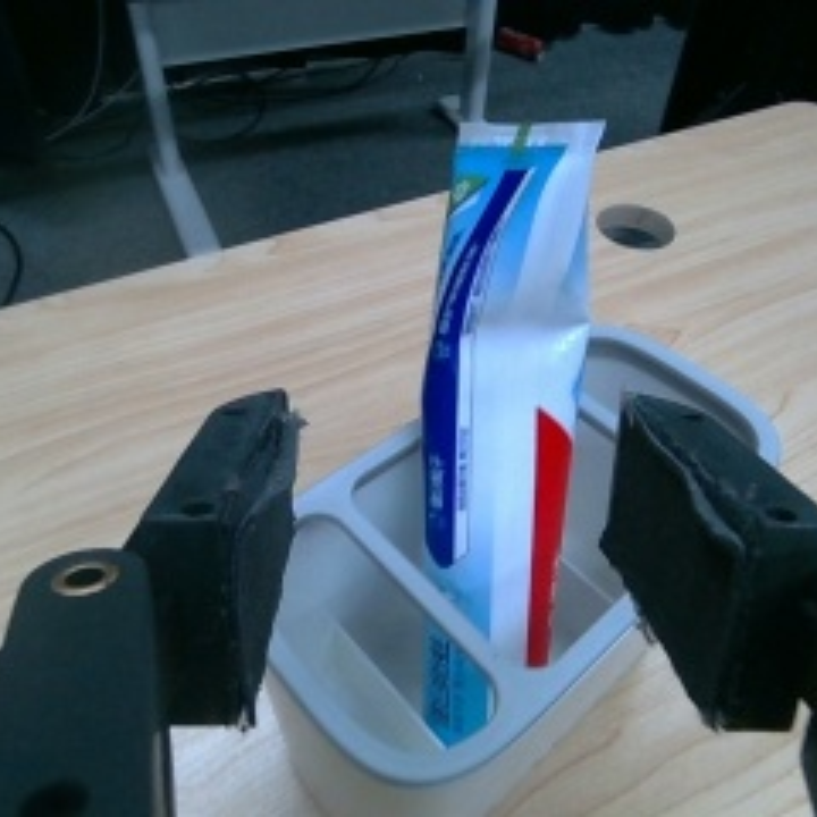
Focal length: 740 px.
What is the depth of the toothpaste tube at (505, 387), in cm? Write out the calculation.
Real span ≈ 4.2 cm
Opposite edges: (424, 378), (576, 396)
Span in pixels = sqrt((576 - 424)^2 + (396 - 378)^2) = 153 px
Depth = focal length * real span / span in pixels = 740 * 4.2 / 153 = 20.3 cm
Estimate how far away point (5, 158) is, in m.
1.429
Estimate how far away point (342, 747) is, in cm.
15.1
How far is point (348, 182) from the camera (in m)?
1.634
